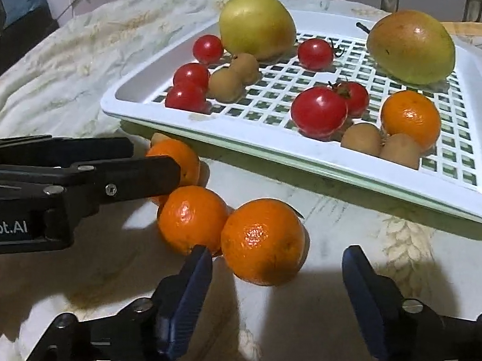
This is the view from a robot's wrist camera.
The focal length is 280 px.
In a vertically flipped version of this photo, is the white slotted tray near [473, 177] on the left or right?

Right.

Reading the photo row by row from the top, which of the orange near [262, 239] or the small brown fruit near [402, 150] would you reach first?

The small brown fruit.

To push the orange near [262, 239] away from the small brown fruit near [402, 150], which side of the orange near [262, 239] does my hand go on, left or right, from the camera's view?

Right.

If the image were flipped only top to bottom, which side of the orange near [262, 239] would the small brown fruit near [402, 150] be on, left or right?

Right.

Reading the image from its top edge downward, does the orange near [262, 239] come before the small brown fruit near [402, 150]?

No.

